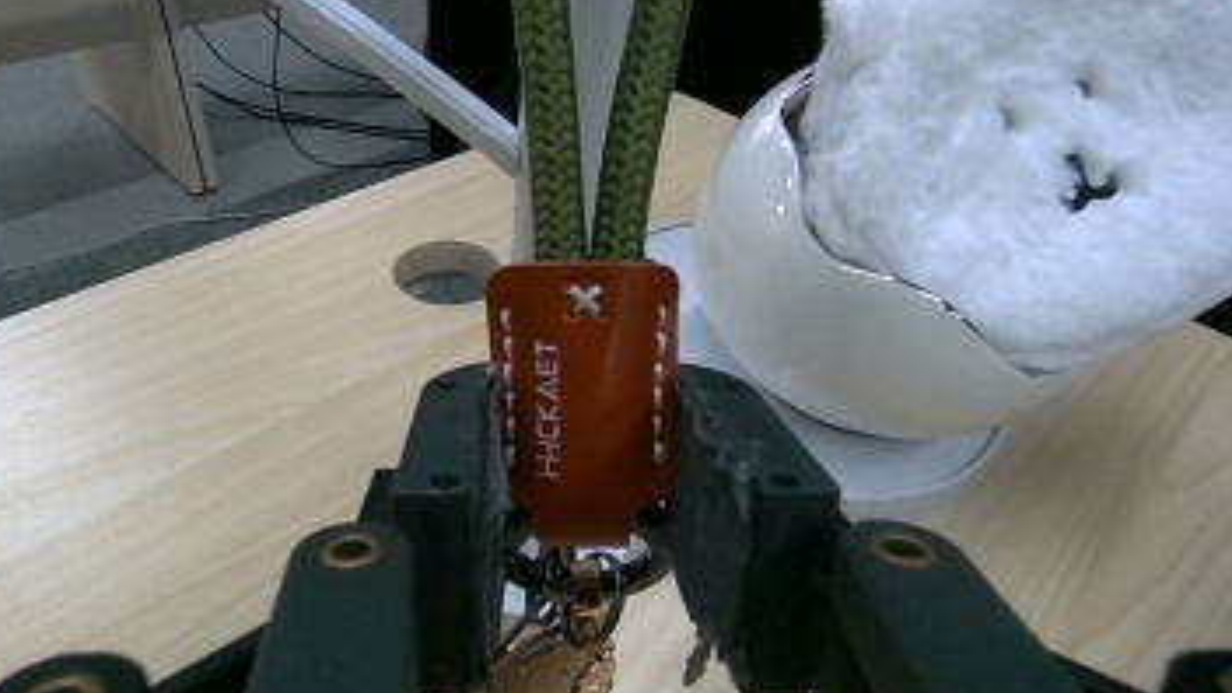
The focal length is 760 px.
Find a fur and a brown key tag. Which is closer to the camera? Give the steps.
Fur: pixel (1027, 71), depth ≈ 21.1 cm
Brown key tag: pixel (603, 467), depth ≈ 9.1 cm
Compare the depths: 9.1 < 21.1
Closer to the camera: brown key tag
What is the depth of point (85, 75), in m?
1.702
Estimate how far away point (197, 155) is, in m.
1.475
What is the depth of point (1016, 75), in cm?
21.1
